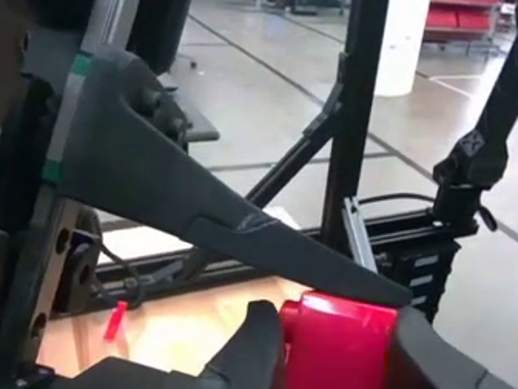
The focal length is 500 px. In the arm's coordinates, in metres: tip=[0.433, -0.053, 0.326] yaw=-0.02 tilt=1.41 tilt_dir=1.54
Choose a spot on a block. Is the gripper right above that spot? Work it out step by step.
Block: pixel (330, 378)
Where the gripper would land: (335, 328)
Gap right in the picture ≈ -0.002 m
Gap up in the picture ≈ -0.016 m
Picture right, in the arm's axes = (cos(yaw), sin(yaw)) = (cos(-0.02), sin(-0.02)) = (1.000, -0.020)
Picture up, in the arm's axes = (-sin(yaw), cos(yaw)) = (0.020, 1.000)
Move = gap right * picture right + gap up * picture up = -0.002 * (1.000, -0.020) + (-0.016) * (0.020, 1.000) = (-0.002, -0.016) m
Goal = tip + move = (0.433, -0.053) + (-0.002, -0.016) = (0.431, -0.069) m
Distance to move = sqrt((-0.002)^2 + (-0.016)^2) = 0.016 m
Lined up (within 0.02 m)? 0.016 < 0.02, so yes
